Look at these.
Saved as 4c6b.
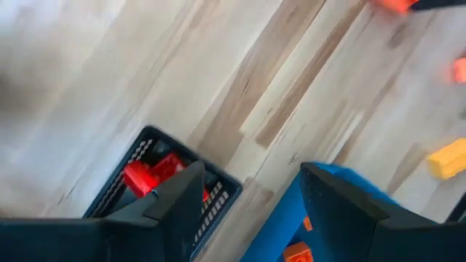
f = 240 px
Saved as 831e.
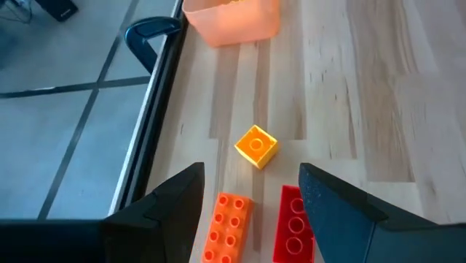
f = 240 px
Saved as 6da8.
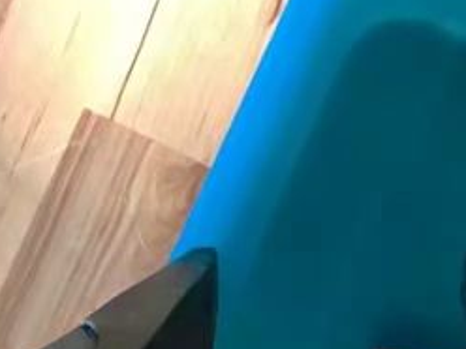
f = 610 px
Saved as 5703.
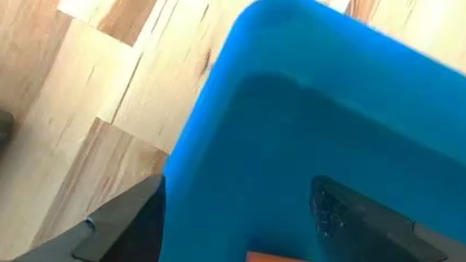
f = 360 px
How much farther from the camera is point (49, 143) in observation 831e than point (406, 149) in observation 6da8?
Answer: 157.7 cm.
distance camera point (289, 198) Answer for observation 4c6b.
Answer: 28.8 cm.
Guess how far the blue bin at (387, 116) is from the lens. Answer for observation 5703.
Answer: 18.5 cm.
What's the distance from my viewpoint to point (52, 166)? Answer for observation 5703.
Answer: 17.8 cm.
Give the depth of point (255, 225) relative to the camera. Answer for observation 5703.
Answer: 18.3 cm.
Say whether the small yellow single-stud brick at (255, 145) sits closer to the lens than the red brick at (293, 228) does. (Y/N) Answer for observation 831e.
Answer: N.
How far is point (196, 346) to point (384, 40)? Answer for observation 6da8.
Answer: 10.7 cm.
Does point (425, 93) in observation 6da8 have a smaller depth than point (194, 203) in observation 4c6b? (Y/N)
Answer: N.
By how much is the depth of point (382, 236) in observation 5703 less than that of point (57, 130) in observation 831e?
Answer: 170.5 cm.
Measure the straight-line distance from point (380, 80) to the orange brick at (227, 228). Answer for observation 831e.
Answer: 22.3 cm.
